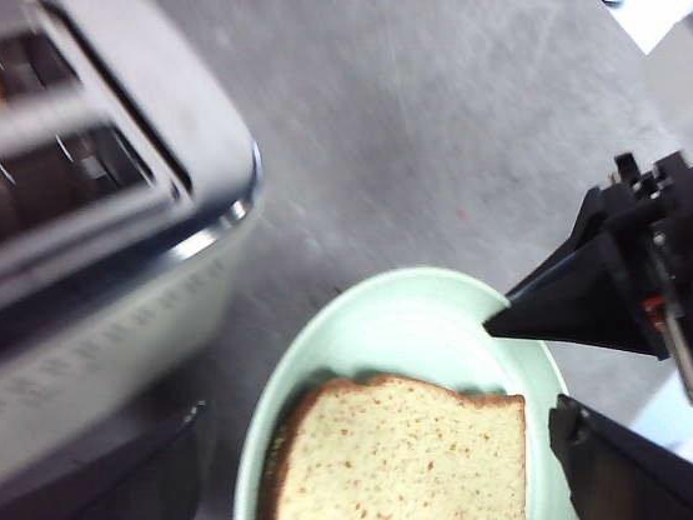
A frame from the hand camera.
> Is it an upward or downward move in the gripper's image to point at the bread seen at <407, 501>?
Down.
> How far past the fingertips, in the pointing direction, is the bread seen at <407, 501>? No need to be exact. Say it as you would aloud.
Three inches.
